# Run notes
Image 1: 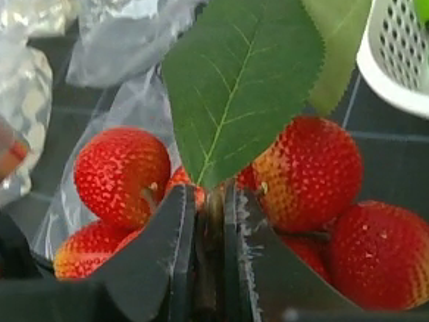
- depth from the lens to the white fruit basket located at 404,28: 16 in.
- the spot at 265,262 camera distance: 4 in.
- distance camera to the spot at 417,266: 6 in.
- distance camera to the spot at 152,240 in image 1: 4 in.
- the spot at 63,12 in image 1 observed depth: 29 in.
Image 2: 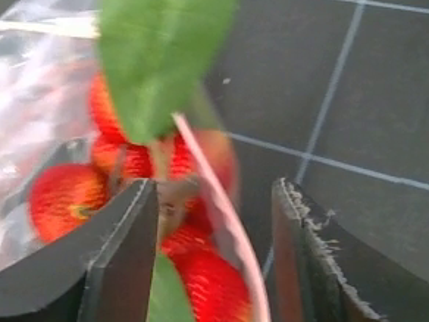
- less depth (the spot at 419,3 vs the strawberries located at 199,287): The strawberries located at 199,287.
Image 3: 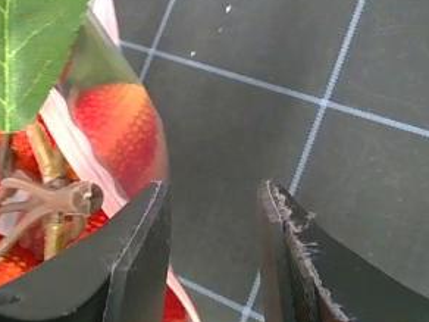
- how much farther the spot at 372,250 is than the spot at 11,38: 5 in.
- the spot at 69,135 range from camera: 7 in.
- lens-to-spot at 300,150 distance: 11 in.
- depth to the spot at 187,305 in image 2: 8 in.
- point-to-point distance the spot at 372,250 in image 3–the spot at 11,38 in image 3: 8 in.
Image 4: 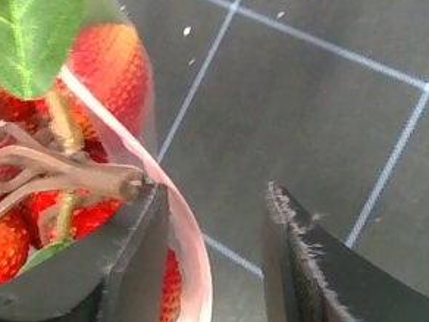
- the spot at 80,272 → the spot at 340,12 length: 8 in.
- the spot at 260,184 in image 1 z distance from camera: 7 in.
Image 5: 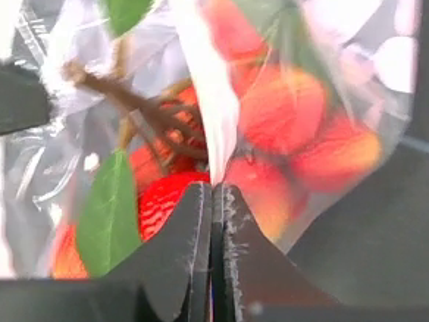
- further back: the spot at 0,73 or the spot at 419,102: The spot at 419,102.
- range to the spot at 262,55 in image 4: 11 in.
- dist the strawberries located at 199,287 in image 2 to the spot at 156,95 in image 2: 3 in.
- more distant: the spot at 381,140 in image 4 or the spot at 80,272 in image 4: The spot at 381,140 in image 4.
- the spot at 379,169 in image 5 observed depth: 13 in.
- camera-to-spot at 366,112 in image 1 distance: 18 in.
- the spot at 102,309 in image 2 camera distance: 3 in.
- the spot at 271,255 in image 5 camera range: 4 in.
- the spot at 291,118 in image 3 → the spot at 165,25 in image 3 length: 4 in.
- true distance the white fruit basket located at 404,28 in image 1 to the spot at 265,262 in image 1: 14 in.
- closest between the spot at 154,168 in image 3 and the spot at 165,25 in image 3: The spot at 154,168 in image 3.
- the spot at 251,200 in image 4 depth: 11 in.
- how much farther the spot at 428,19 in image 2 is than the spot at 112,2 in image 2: 6 in.
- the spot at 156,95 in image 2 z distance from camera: 7 in.
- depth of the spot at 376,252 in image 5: 13 in.
